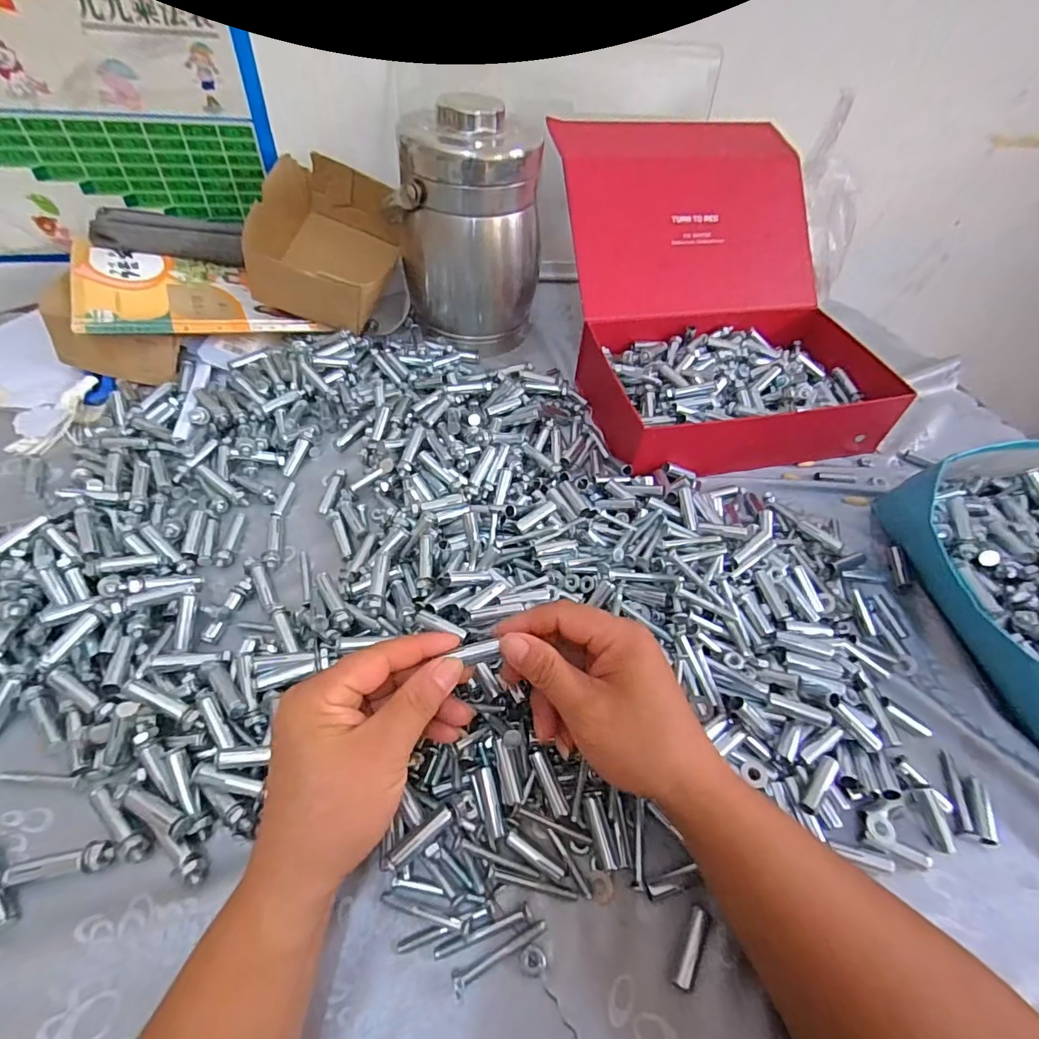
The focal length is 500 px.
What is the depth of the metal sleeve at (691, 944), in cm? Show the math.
Edge pixels: (703, 908), (680, 991)
Real size: about 4.8 cm
Apparent size = sqrt((703 - 680)^2 + (991 - 908)^2) = 86 px
Depth = focal length * real size / apparent size = 500 * 4.8 / 86 = 27.9 cm
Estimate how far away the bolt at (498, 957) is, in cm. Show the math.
Edge pixels: (453, 988), (544, 921)
Real size: about 6.2 cm
Apparent size = sqrt((544 - 453)^2 + (988 - 921)^2) = 113 px
Depth = focal length * real size / apparent size = 500 * 6.2 / 113 = 27.4 cm
